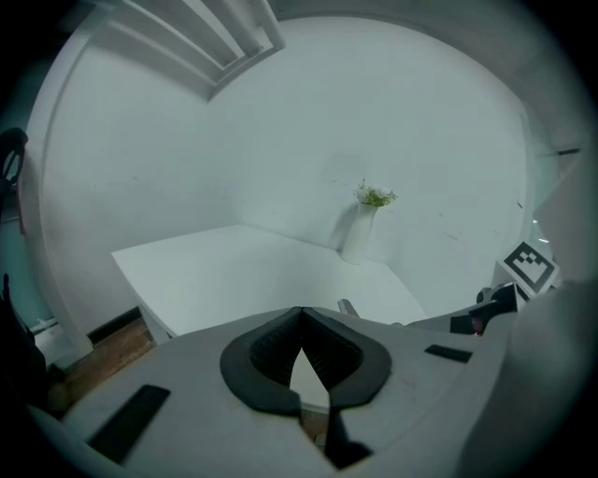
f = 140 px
**Which of point (173, 186) or the green sprig at (376, 198) is the shorter distance from the camera? Answer in a sentence.**
Point (173, 186) and the green sprig at (376, 198) differ in depth, and the closer of them is the green sprig at (376, 198).

**Estimate the camera's range to point (302, 245). Roughly is fine. Answer in a sentence.**
The distance between the lens and point (302, 245) is 63 centimeters.

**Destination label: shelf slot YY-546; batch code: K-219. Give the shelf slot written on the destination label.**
YY-546

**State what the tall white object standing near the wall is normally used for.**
It is normally used for holding cut flowers or sprigs for display.

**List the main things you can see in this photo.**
Gripper, white table, vase with flowers, black-and-white marker, white walls

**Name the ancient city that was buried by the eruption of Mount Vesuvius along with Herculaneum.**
Pompeii

**What's the z-distance of point (388, 186) from the camera? Roughly is fine. Answer in a sentence.**
The camera depth at point (388, 186) is 55 centimeters.

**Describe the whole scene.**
A wide, round fisheye view shows a gripper with dark jaws in front of a white table in a pale room. A slim white vase with small greenery stands near the wall on the table. A black-and-white square marker is off to the right, and a patch of brown floor shows at the lower left.

